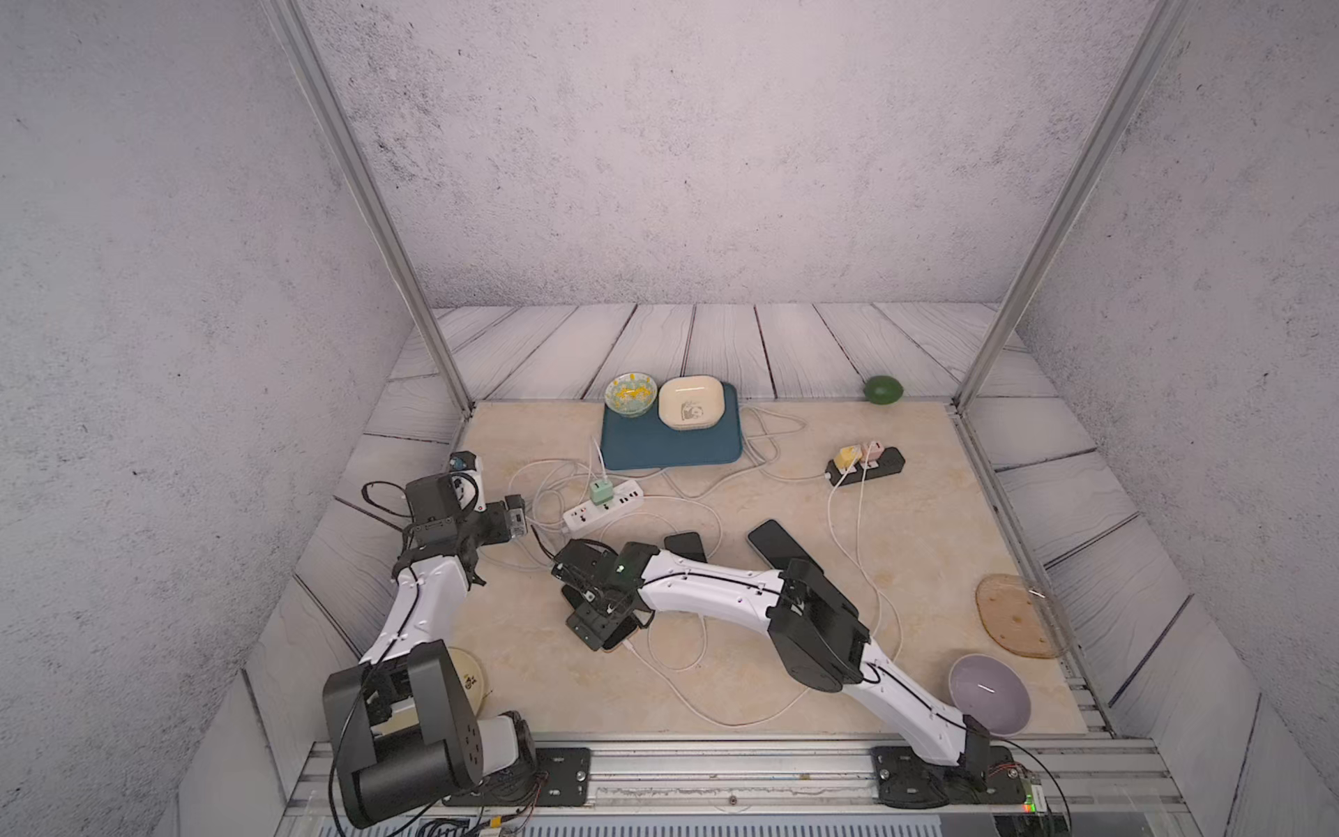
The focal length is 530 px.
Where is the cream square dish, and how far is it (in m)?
(692, 402), 1.194 m
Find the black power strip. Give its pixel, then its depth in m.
(888, 462), 1.087 m
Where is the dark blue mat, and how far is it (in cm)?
(642, 441), 114.3 cm
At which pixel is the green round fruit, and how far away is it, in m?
(881, 389), 1.203 m
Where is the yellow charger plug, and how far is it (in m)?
(846, 457), 1.034 m
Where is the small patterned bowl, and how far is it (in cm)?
(629, 394), 121.2 cm
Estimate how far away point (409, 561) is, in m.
0.606
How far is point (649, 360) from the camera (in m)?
1.192
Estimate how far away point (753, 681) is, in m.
0.836
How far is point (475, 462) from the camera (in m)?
0.805
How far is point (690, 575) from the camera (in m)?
0.624
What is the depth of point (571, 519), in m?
0.997
